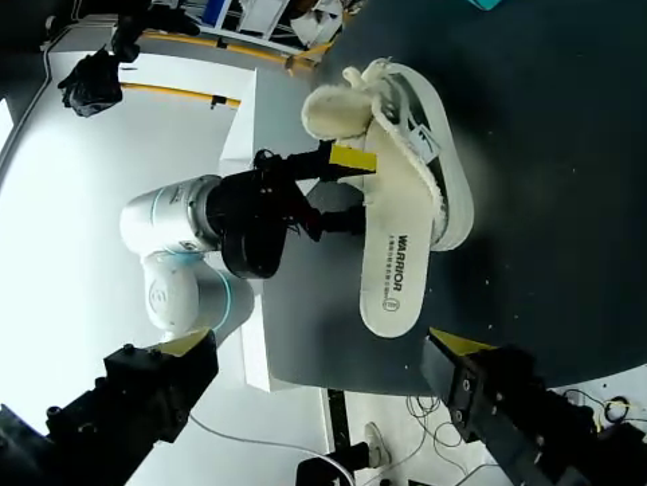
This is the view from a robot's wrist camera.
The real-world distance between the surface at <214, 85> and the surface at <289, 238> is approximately 69in.
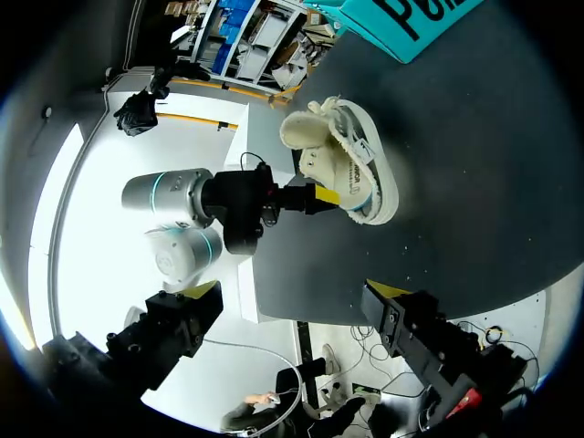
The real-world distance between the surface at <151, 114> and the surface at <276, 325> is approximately 78in.
